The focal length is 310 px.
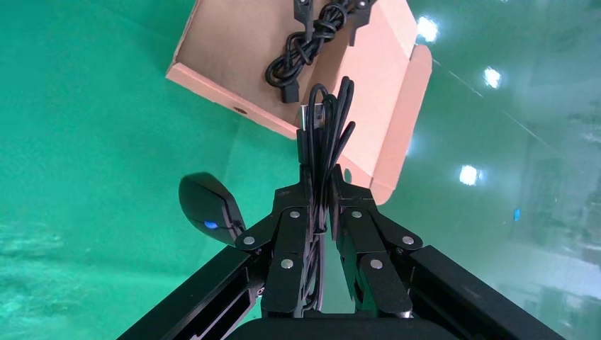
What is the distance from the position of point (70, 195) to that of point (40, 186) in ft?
0.081

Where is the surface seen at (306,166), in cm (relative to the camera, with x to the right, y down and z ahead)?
(0.2, -0.3, 14.7)

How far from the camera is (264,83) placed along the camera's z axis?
0.400m

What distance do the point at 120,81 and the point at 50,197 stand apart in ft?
0.435

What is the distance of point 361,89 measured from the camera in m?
0.476

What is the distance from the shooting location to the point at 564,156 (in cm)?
91.3

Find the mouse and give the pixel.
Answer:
[209,209]

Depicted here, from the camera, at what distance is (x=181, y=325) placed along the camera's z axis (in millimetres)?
71

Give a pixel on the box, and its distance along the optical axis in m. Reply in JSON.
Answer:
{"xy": [220, 42], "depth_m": 0.366}

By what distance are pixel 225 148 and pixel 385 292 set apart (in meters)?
0.329

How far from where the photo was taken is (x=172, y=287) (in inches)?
14.12

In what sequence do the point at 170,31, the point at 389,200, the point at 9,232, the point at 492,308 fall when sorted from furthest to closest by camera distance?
1. the point at 389,200
2. the point at 170,31
3. the point at 9,232
4. the point at 492,308

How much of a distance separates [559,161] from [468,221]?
1.551ft

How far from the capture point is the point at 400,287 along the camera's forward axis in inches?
3.11

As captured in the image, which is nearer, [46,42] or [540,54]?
[46,42]

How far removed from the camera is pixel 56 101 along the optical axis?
0.956 ft

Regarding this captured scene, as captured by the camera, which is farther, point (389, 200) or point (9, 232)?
point (389, 200)

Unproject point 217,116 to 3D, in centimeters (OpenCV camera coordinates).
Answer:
(-10.2, -6.8, 37.1)

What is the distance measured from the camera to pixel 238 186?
0.391 m
